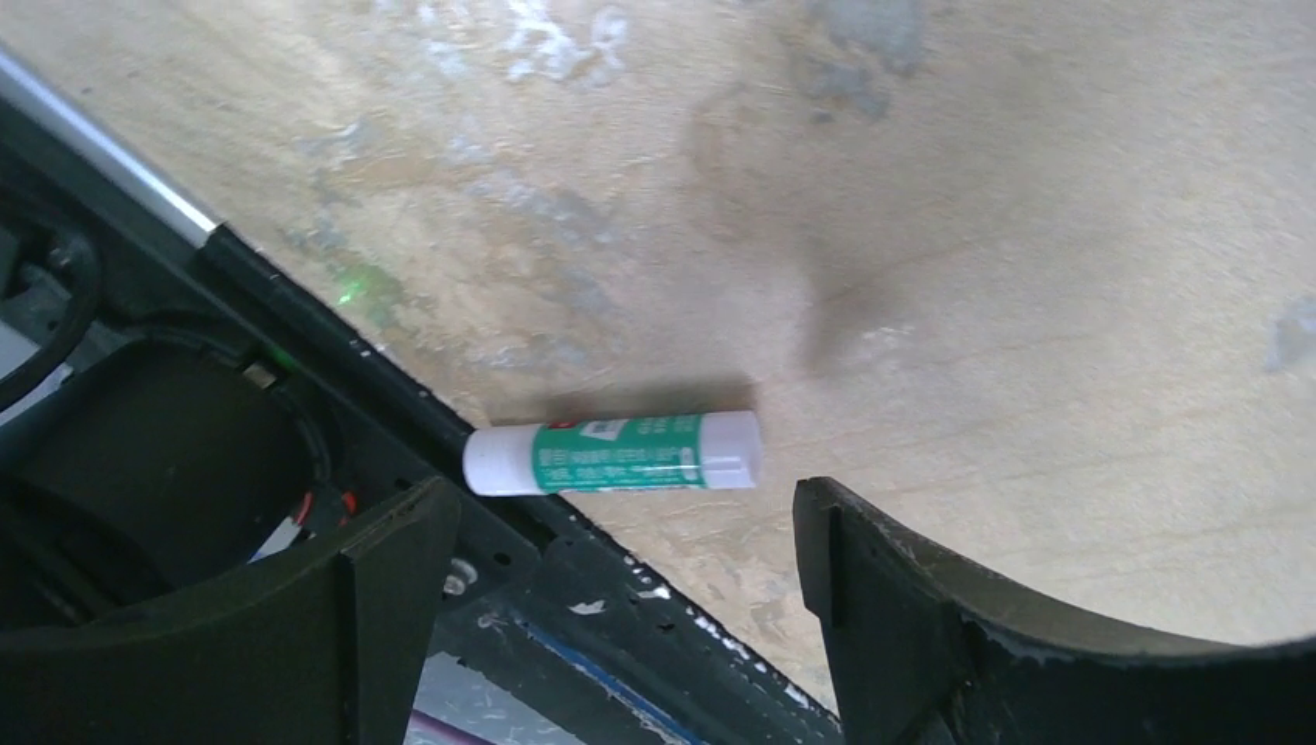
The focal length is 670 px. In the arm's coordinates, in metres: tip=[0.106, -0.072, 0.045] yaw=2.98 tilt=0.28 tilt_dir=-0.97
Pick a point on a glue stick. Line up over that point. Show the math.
Glue stick: at (692, 450)
Going straight down, the gripper lands at: (660, 407)
Offset right in the image ≈ 0.011 m
Offset up in the image ≈ -0.004 m
Image right, in the arm's axes = (cos(yaw), sin(yaw)) = (cos(2.98), sin(2.98)) = (-0.987, 0.161)
Image up, in the arm's axes = (-sin(yaw), cos(yaw)) = (-0.161, -0.987)
Move = offset right * image right + offset up * image up = 0.011 * (-0.987, 0.161) + (-0.004) * (-0.161, -0.987) = (-0.010, 0.006) m
Goal = tip + move = (0.106, -0.072) + (-0.010, 0.006) = (0.096, -0.066) m
Length of the move = sqrt((-0.010)^2 + 0.006^2) = 0.012 m
Lined up before the move (within 0.02 m)? 0.012 < 0.02, so yes
